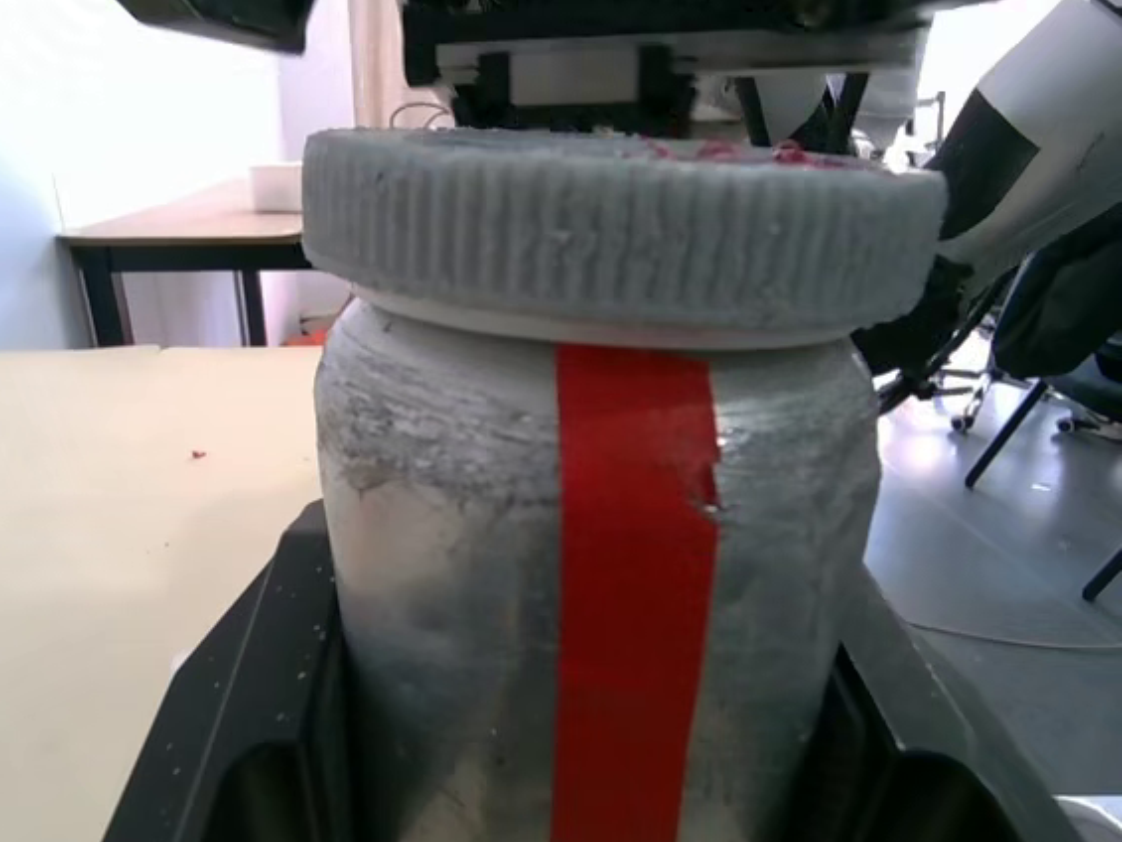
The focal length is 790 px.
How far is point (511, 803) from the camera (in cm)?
6.2
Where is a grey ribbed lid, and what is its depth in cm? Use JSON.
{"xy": [797, 267], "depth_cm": 5.5}
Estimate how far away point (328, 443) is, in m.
0.063
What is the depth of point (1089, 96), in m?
0.270
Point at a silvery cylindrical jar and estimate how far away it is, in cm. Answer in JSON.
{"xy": [489, 292], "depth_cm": 5.5}
